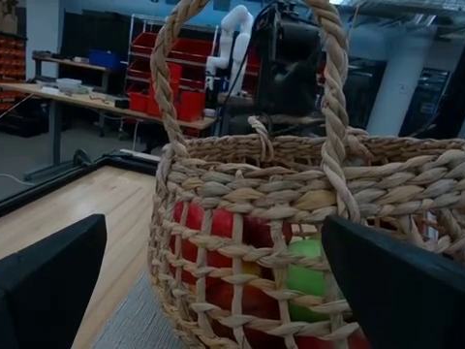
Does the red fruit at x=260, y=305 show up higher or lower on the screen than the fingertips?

lower

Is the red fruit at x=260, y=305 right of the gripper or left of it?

right

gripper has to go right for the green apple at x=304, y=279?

yes

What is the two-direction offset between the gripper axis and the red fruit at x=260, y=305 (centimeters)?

right 2.4 cm and down 6.0 cm

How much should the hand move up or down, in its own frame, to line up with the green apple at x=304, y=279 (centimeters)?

down 4.1 cm

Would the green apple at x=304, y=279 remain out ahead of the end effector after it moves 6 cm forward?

no

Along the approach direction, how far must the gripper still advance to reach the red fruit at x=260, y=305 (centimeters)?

3.1 cm

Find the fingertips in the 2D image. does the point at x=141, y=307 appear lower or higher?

lower

